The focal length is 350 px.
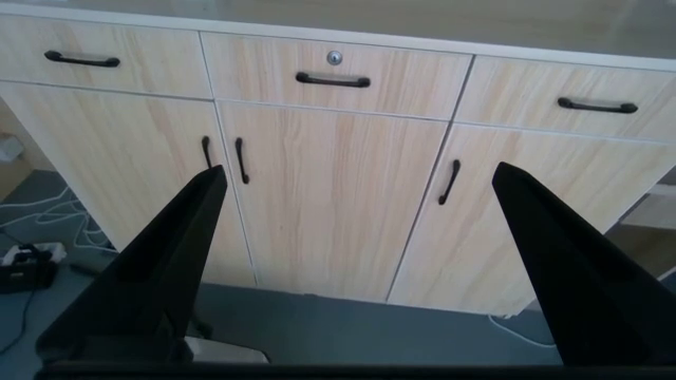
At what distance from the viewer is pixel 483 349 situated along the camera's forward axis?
3.927 ft

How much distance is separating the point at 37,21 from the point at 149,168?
35.4 cm

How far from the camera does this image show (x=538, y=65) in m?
0.56

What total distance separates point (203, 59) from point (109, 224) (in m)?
0.76

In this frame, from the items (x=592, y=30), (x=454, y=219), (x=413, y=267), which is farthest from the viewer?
(x=413, y=267)

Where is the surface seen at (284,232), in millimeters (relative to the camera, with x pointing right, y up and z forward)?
(-153, -119, 1001)

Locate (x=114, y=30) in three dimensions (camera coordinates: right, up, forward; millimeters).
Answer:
(-371, 270, 568)

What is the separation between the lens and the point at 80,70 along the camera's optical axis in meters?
0.64

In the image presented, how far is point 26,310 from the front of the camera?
1204mm

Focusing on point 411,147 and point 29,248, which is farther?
point 29,248

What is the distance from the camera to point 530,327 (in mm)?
1256

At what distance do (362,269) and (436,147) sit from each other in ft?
1.84

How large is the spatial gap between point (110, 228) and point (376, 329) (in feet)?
3.10

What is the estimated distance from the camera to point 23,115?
74.3 centimetres

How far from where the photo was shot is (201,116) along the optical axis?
692 mm

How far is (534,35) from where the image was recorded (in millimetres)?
575

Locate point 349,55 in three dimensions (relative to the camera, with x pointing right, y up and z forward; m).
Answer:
(0.019, 0.225, 0.565)

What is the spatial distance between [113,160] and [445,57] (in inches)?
30.85

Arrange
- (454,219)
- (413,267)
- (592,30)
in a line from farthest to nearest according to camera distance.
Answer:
(413,267)
(454,219)
(592,30)

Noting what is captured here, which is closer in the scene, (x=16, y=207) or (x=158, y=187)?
(x=158, y=187)

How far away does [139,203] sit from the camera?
96.4 cm

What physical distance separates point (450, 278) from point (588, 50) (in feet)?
2.56

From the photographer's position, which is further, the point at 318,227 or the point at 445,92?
the point at 318,227
